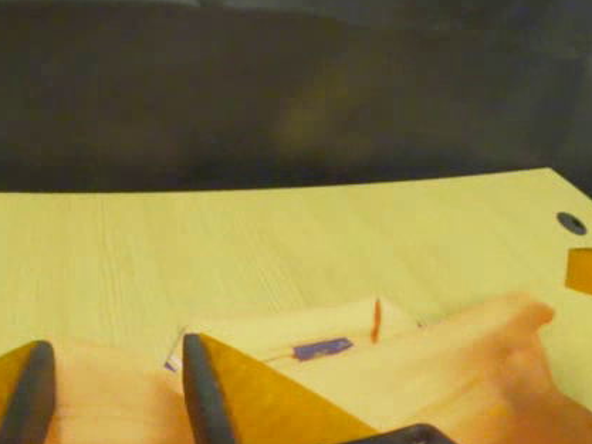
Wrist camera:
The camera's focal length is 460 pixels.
How far is the wooden table at pixel (7,253) from where the picture was taken? [centimetres] Reply in plain English. The wooden table at pixel (7,253) is at a depth of 27.3 centimeters.
What distance is there between the wooden table at pixel (7,253) and the small purple label at pixel (321,348)? [centimetres] Reply in plain English. The wooden table at pixel (7,253) and the small purple label at pixel (321,348) are 22.7 centimeters apart.
Now find how far the point at (186,16) is from the point at (246,281). [centimetres] Reply in plain English. As the crow flies, the point at (246,281) to the point at (186,16) is 26.3 centimeters.
What's the camera depth reading for the point at (114,176)? [centimetres] Reply in plain English. Along the camera's viewing axis, the point at (114,176) is 42.7 centimeters out.
